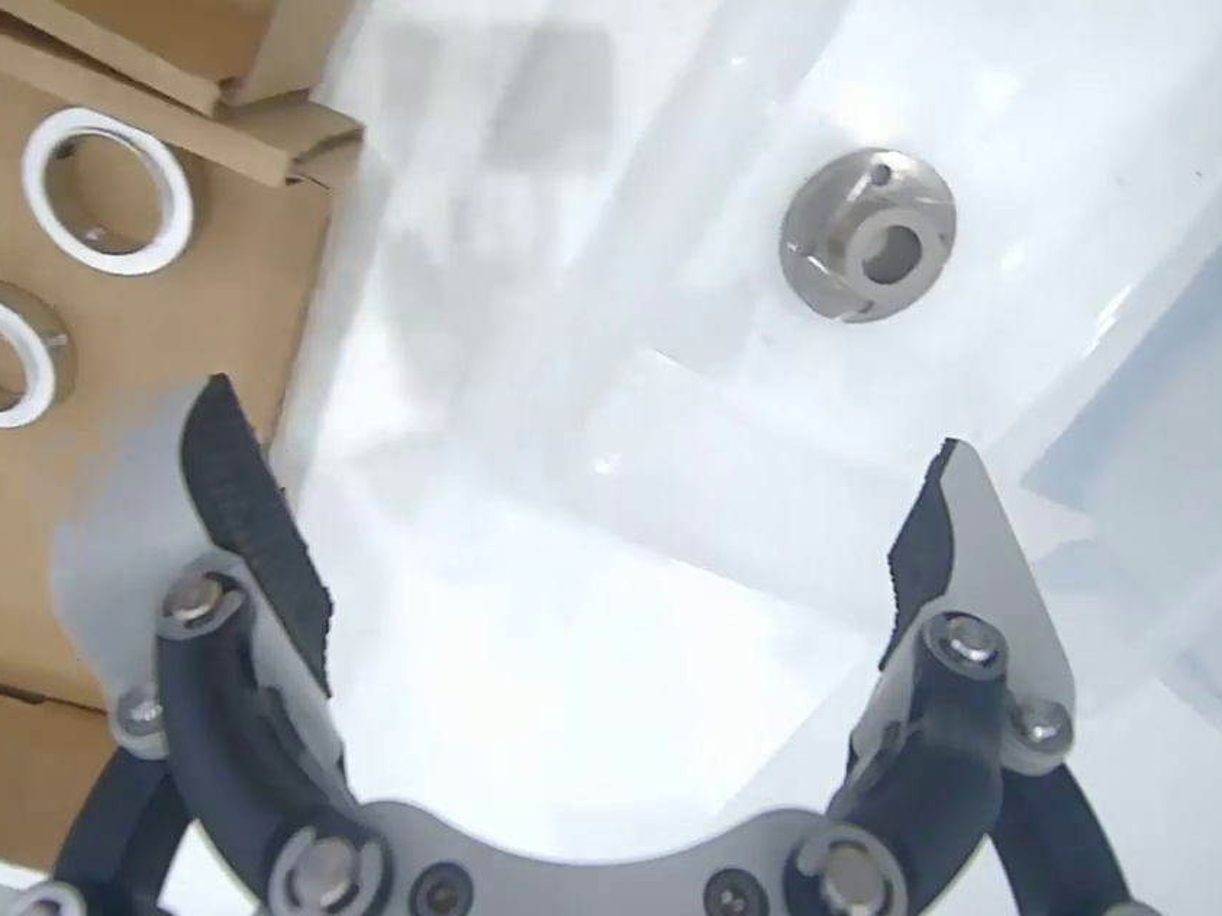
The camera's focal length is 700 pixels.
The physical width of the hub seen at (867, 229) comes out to 2.3 inches.
